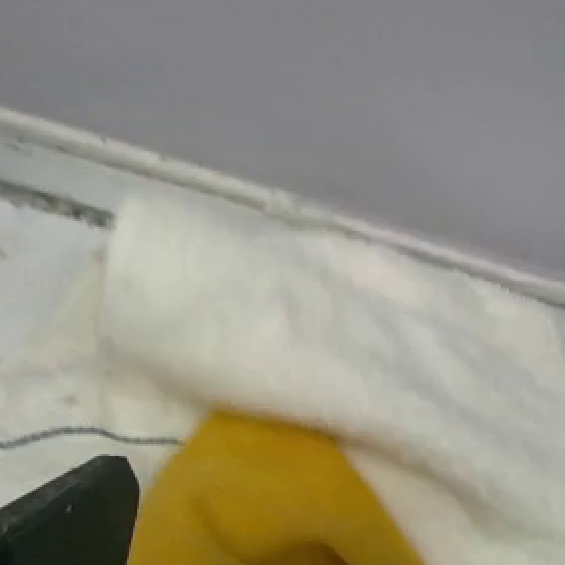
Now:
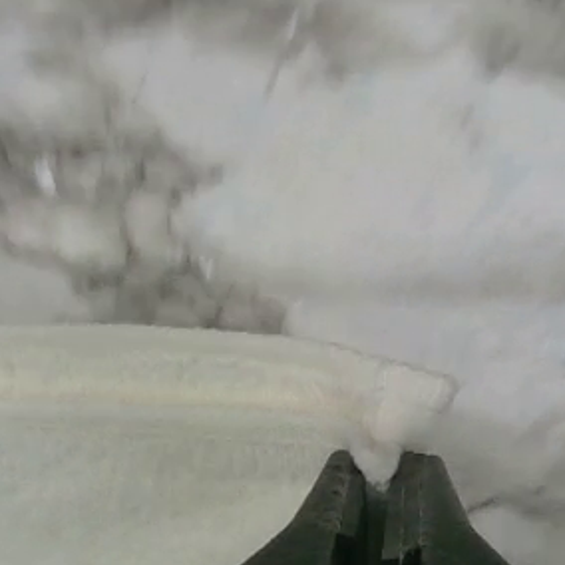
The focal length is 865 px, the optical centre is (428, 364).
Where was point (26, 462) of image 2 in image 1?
out of view
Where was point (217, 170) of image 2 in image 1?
out of view
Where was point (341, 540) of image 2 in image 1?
on the gripper
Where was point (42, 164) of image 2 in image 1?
out of view
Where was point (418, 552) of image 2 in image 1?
on the gripper
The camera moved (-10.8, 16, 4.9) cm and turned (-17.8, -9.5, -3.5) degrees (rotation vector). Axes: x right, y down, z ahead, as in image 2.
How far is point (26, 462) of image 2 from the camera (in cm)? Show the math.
Same point in image 1: out of view, so can't triangulate
Depth ≈ 23.8 cm
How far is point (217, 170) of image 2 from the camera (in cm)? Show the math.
Same point in image 1: out of view, so can't triangulate
Depth ≈ 26.2 cm
